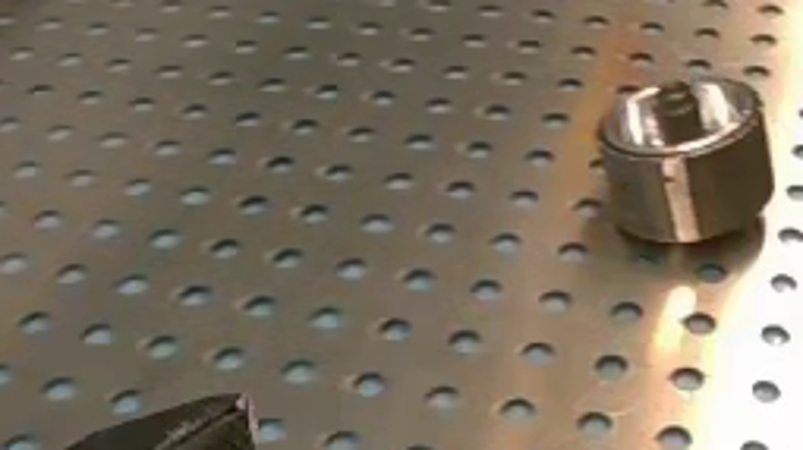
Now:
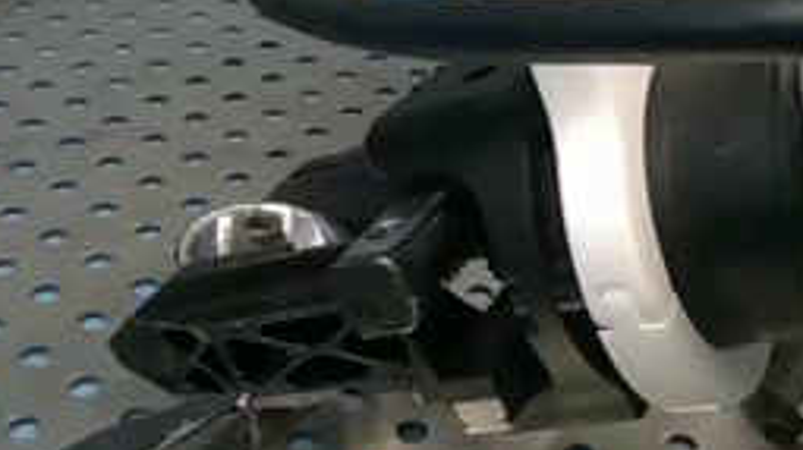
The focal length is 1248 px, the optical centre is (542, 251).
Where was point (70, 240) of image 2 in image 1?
out of view
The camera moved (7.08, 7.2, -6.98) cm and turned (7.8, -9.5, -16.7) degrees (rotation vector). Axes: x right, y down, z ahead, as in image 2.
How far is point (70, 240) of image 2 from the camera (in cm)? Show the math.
Match in image 1: out of view, so can't triangulate
Depth ~ 28.6 cm
